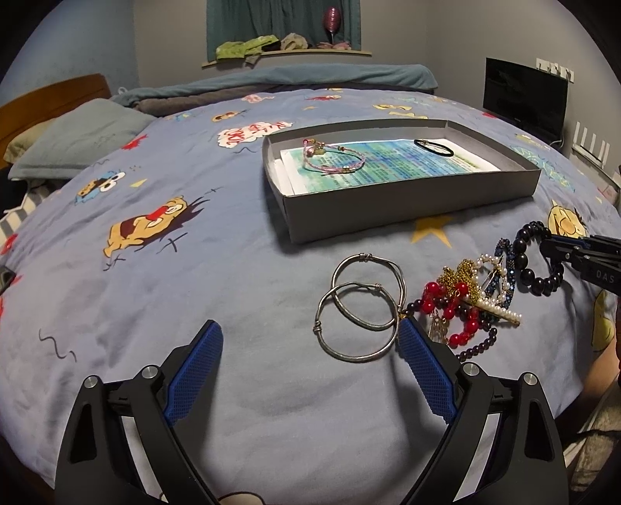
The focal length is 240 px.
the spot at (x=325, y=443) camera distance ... 8.6 cm
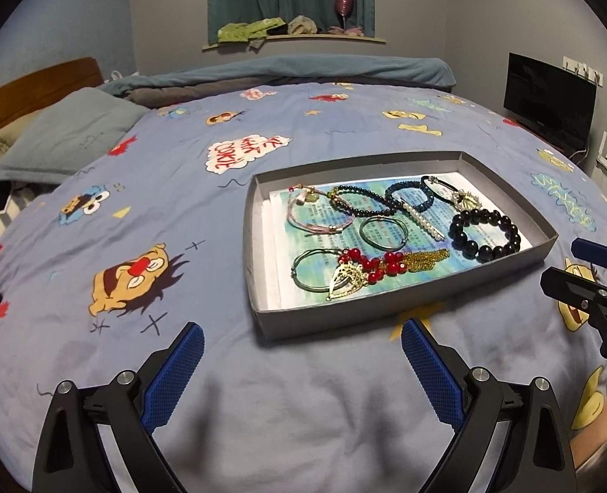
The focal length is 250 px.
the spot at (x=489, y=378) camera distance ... 5.9 cm
